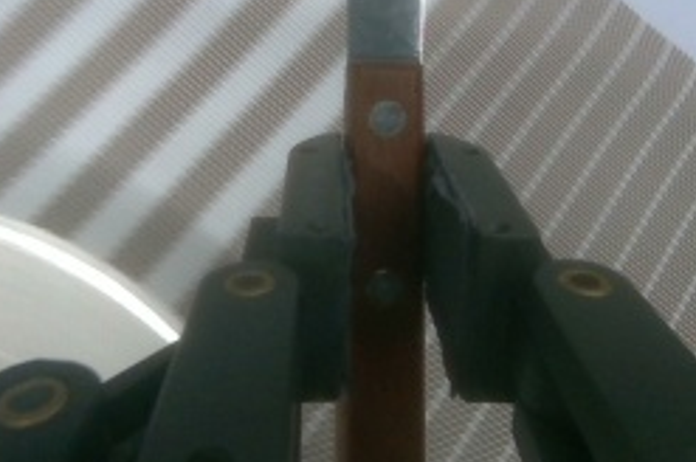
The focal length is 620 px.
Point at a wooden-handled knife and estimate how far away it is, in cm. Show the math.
Position in the image: (384, 156)
Edge pixels: (347, 143), (423, 144)
Size in the image = sqrt((423 - 347)^2 + (144 - 143)^2) = 76 px
Physical size ≈ 1.1 cm
Distance = focal length * physical size / size in the image = 620 * 1.1 / 76 = 9.0 cm
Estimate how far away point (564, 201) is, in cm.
20.7
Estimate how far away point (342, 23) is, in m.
0.206
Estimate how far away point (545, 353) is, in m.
0.064
